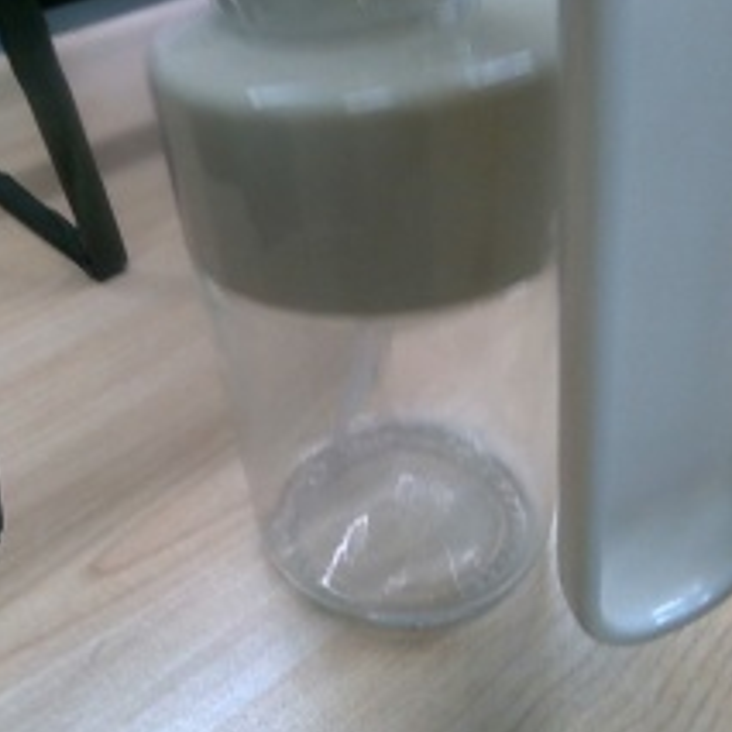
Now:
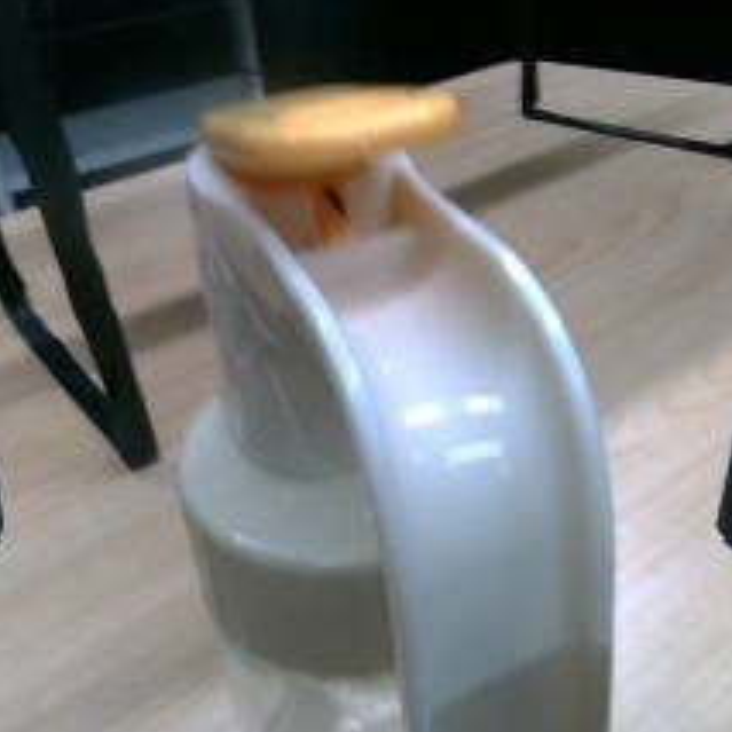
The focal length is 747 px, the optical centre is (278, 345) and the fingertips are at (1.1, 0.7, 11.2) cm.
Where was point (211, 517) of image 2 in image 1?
[207, 85]
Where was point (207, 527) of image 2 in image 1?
[201, 99]
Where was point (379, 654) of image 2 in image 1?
[452, 273]
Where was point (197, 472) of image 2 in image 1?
[175, 47]
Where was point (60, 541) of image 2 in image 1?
[19, 353]
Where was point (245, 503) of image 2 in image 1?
[254, 62]
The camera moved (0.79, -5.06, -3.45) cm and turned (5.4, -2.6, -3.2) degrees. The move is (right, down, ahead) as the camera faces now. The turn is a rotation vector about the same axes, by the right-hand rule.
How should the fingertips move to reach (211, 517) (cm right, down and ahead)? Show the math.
Match in image 1: (207, 85)
Lens distortion: small
Corrected for the turn = (207, 85) rotated by (-5.4, 2.6, 3.2) degrees = (255, 160)
Shift in y = 160 - 517 = -357 px
Pixels from centre = 160 - 345 = -185 px
Depth = (focal length · move down - pixels from centre · move ahead) / shift = (747 · (-5.06) - (-185) · (-3.45)) / (-357) = (-3779.82 - 638.25) / (-357) = -4418.07 / (-357) = 12.4 cm
Right of the camera = (x - centre x) · depth / focal length = (211 - 278) · 12.4 / 747 = -1.1 cm
Down from the camera = (y - centre y) · depth / focal length = (517 - 345) · 12.4 / 747 = 2.9 cm
Offset = (right, down, depth) - fingertips = (-1.1, 2.9, 12.4) - (1.1, 0.7, 11.2) = (-2.2, 2.2, 1.2) cm
If I closed now, would that point be between the fingertips? no
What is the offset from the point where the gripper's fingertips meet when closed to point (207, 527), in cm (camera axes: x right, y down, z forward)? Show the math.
Match in image 1: (201, 99)
Lens distortion: small
Corrected for the turn = (201, 99) rotated by (-5.4, 2.6, 3.2) degrees = (248, 173)
Shift in y = 173 - 527 = -354 px
Pixels from centre = 173 - 345 = -172 px
Depth = (focal length · move down - pixels from centre · move ahead) / shift = (747 · (-5.06) - (-172) · (-3.45)) / (-354) = (-3779.82 - 593.4) / (-354) = -4373.22 / (-354) = 12.4 cm
Right of the camera = (x - centre x) · depth / focal length = (207 - 278) · 12.4 / 747 = -1.2 cm
Down from the camera = (y - centre y) · depth / focal length = (527 - 345) · 12.4 / 747 = 3.0 cm
Offset = (right, down, depth) - fingertips = (-1.2, 3.0, 12.4) - (1.1, 0.7, 11.2) = (-2.3, 2.3, 1.2) cm
If I closed now, would that point be between the fingertips? no
